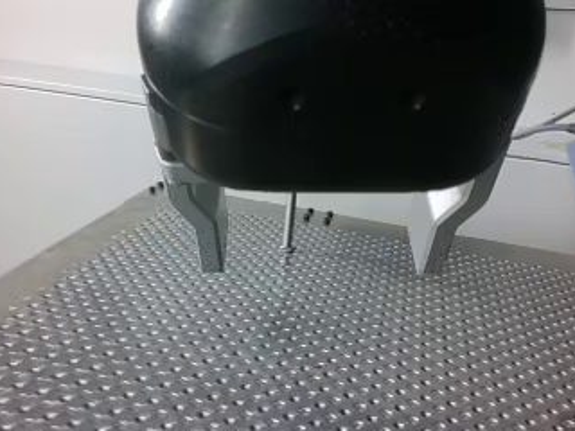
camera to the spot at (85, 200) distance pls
57.8in
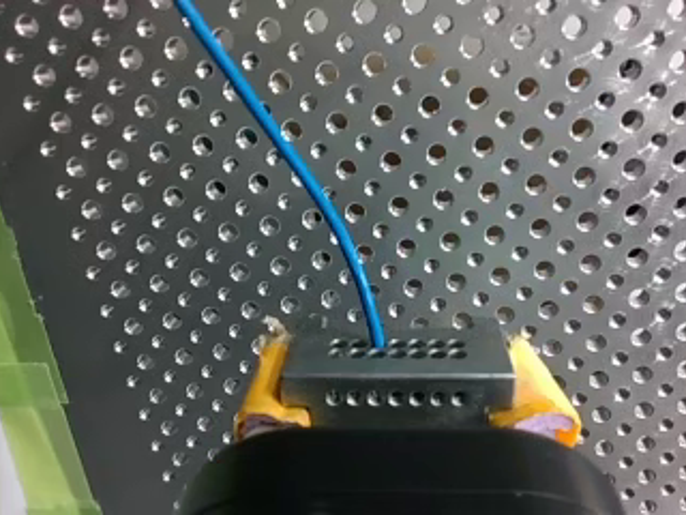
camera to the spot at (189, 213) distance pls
11.7in
